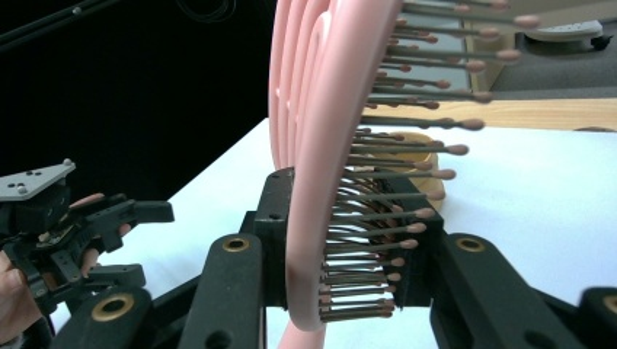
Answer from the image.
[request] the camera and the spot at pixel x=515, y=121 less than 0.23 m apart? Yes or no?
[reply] No
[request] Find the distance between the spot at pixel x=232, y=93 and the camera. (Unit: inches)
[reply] 57.8 in.
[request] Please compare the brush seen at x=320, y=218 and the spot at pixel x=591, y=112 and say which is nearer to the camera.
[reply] The nearer one is the brush seen at x=320, y=218.
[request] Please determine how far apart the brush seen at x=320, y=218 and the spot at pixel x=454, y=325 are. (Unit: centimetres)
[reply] Just about 3.8 cm.
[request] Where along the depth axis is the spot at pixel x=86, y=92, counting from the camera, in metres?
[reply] It's about 1.024 m away.
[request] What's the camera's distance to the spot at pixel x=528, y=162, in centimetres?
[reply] 32.3 cm, roughly.
